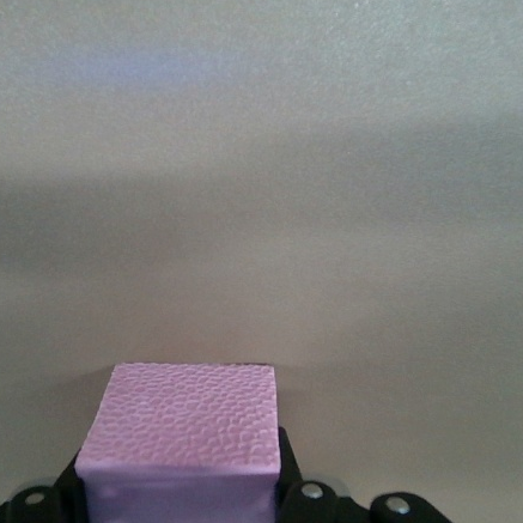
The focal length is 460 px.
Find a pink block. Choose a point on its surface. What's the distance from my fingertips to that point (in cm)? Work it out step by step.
Where the fingertips would meet: at (189, 446), depth ≈ 16.4 cm
Pink block: at (177, 462), depth ≈ 11.9 cm
Forward = object depth − fingertip depth = 11.9 − 16.4 = -4.5 cm
Right of the fingertips ≈ 0.0 cm
Down from the fingertips ≈ -1.2 cm
Distance = √(forward² + right² + down²) = √((-4.5)² + 0.0² + (-1.2)²) = 4.7 cm
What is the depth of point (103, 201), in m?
0.15
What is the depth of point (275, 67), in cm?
13.7
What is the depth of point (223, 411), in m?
0.14
